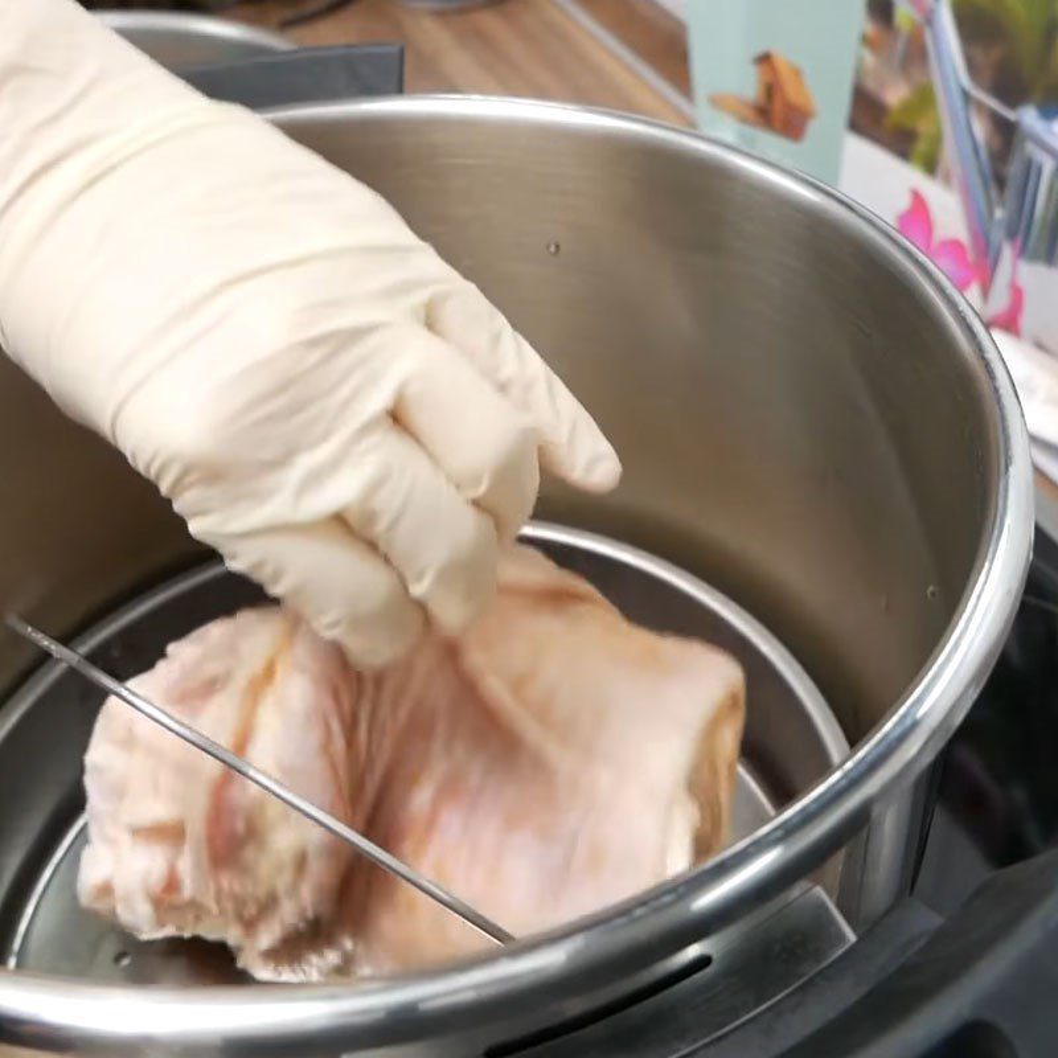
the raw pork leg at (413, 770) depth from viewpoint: 564 mm
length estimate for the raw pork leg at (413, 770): 190 mm
